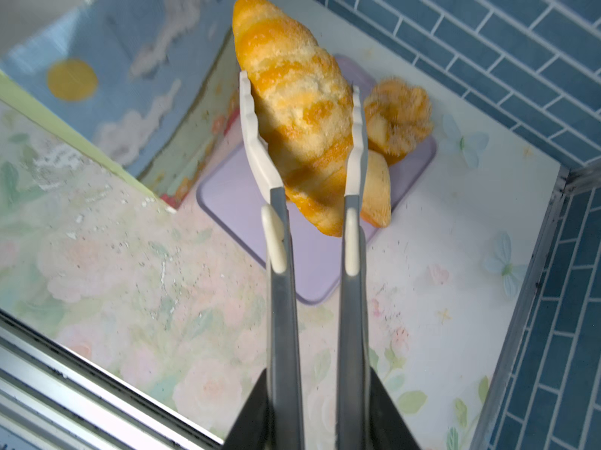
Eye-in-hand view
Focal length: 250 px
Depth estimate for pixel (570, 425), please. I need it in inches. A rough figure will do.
13 inches.
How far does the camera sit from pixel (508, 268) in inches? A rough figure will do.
18 inches.
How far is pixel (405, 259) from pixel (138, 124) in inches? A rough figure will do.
16 inches.
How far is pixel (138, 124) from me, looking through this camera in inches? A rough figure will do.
10 inches.
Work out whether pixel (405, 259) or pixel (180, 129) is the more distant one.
Pixel (405, 259).
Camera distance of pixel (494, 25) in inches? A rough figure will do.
16 inches.
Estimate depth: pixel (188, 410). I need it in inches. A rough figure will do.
14 inches.
